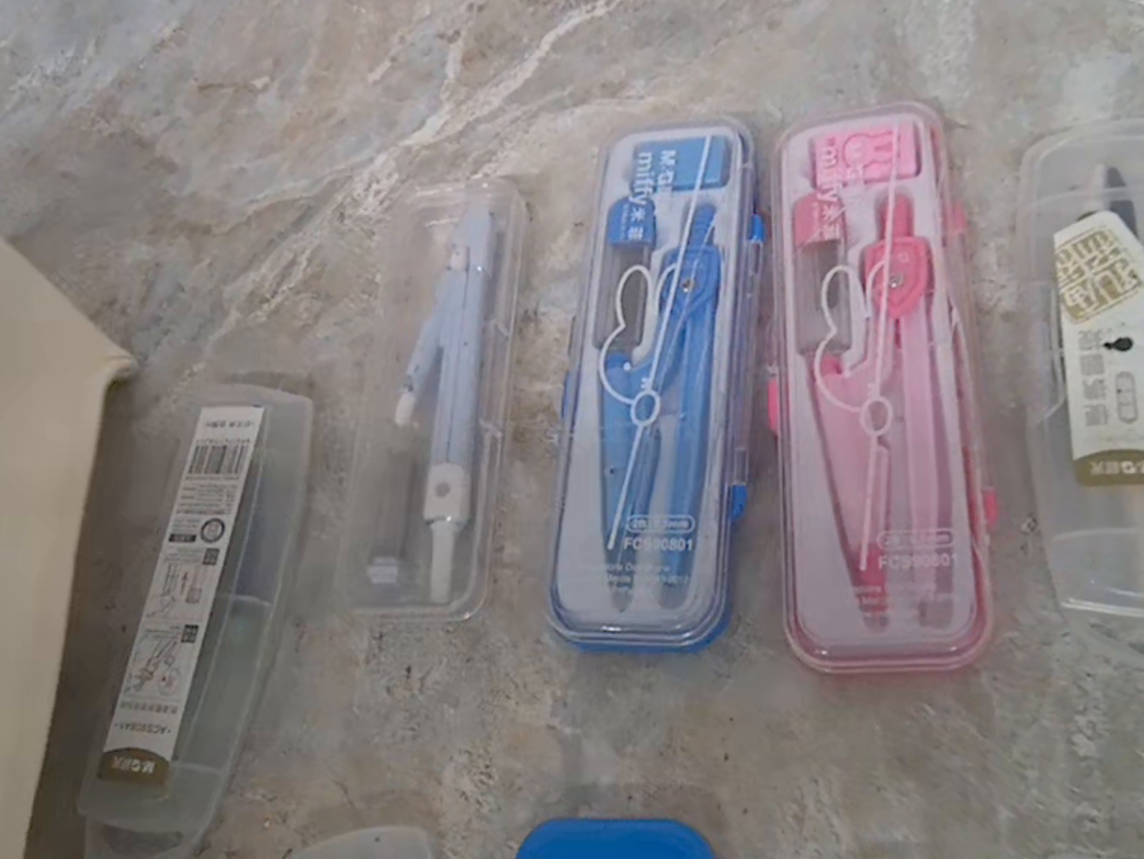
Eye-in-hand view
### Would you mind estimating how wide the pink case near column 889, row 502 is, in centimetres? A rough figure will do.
My estimate is 5 cm.

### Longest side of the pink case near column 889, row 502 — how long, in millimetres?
My estimate is 153 mm.

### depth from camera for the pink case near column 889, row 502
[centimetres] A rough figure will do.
Approximately 26 cm.

